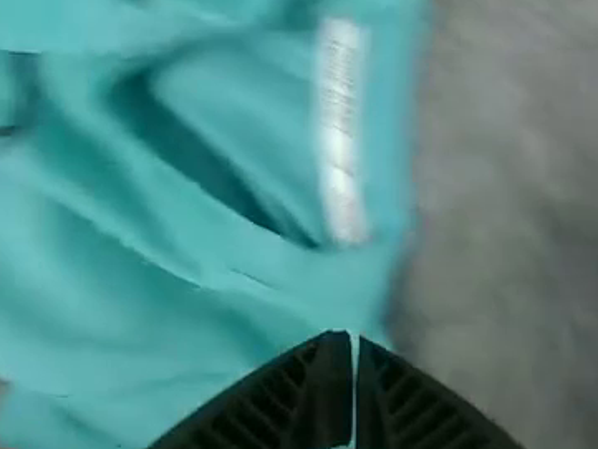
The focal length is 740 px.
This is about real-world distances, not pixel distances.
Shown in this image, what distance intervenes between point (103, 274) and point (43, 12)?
0.08 metres

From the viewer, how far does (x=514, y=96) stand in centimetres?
24.8

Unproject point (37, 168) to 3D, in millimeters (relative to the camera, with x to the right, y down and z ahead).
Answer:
(-80, -17, 247)

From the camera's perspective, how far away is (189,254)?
0.830 feet

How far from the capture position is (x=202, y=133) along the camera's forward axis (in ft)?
0.81

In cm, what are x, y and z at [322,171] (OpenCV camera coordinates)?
(0.8, -1.8, 25.0)

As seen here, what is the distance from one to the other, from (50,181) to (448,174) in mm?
128

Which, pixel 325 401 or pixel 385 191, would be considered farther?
pixel 385 191

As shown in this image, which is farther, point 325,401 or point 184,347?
point 184,347

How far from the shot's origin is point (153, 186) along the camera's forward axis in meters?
0.25

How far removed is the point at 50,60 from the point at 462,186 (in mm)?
136

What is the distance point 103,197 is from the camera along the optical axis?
0.25m

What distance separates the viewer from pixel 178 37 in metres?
0.24

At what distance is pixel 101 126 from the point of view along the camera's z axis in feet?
0.81

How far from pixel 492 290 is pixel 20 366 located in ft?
0.52

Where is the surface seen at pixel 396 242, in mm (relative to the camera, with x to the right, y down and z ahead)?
(33, 6, 254)

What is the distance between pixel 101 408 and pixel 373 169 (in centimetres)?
12.0

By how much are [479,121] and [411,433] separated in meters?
0.16

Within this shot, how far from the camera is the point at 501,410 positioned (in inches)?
10.42

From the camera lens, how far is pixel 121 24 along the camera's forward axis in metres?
0.24

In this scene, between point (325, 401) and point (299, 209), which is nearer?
point (325, 401)
